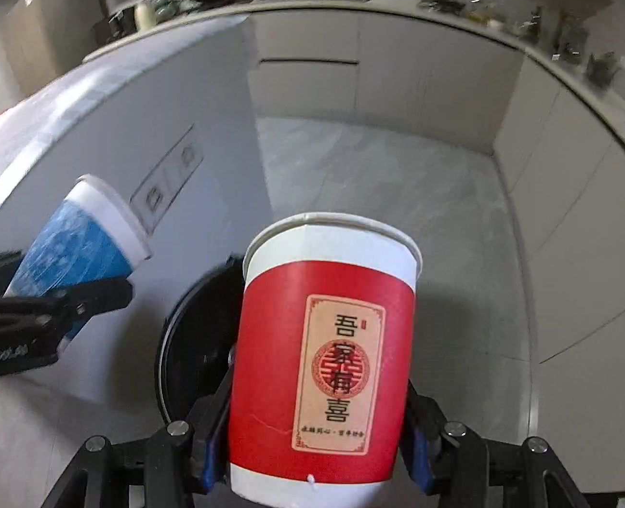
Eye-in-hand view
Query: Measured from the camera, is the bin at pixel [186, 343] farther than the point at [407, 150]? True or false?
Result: False.
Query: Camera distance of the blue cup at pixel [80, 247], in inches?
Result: Roughly 4.8 in.
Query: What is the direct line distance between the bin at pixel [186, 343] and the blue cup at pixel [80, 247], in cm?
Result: Roughly 19.6 cm.
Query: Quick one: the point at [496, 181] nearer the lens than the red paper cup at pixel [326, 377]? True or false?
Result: False.
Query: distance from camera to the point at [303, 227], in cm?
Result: Roughly 9.0 cm.
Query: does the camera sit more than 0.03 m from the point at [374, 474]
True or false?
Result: True.
